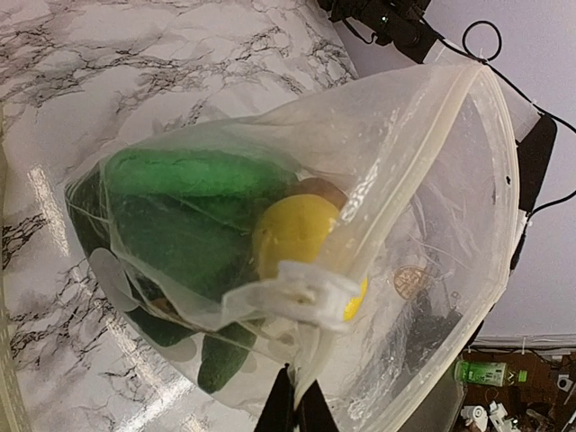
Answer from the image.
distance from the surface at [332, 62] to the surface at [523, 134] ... 34.1 centimetres
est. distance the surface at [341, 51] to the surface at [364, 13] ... 13.8 centimetres
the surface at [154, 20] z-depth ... 26.6 centimetres
